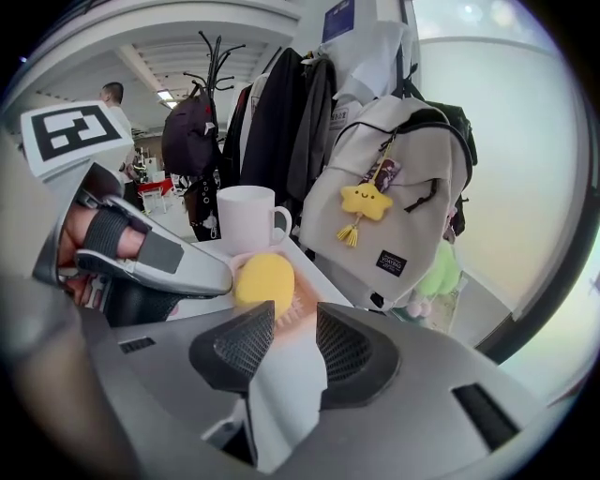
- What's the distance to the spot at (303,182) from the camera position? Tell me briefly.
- Maybe 46.8 cm.
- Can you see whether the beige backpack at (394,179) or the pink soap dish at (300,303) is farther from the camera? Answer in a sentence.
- The farther one is the beige backpack.
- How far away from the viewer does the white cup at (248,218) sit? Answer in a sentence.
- It's about 17.1 cm away.
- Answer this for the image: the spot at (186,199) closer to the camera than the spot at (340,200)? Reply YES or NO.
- NO
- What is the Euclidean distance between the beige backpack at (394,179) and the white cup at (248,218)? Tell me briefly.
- Around 26.3 cm.
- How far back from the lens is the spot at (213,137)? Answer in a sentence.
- It's about 57.0 cm away.
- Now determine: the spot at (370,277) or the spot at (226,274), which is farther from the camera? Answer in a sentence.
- The spot at (370,277) lies farther out.
